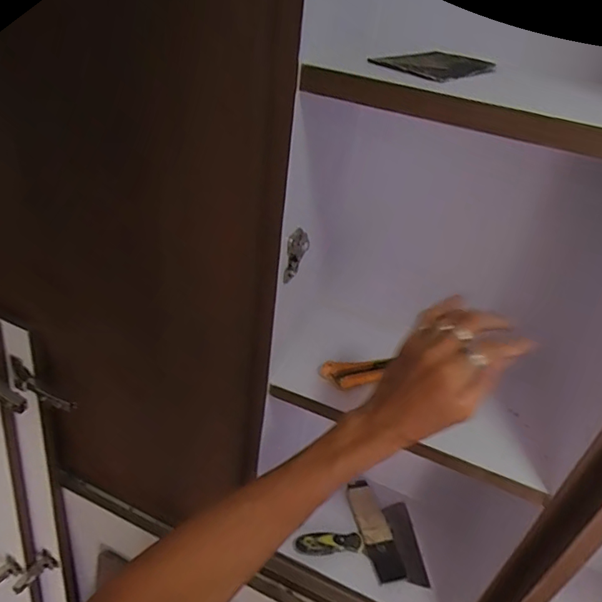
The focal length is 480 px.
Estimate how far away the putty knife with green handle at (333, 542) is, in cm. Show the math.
Edge pixels: (294, 544), (418, 545)
Real span ≈ 20.4 cm
Span in pixels = √((418 − 294)² + (545 − 544)²) = 124 px
Depth = focal length × real span ÷ span in pixels = 480 × 20.4 ÷ 124 = 79.0 cm
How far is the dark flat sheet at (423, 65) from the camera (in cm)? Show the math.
Edge pixels: (368, 58), (475, 76)
Real span ≈ 9.6 cm
Span in pixels = √((475 − 368)² + (76 − 58)²) = 109 px
Depth = focal length × real span ÷ span in pixels = 480 × 9.6 ÷ 109 = 42.3 cm
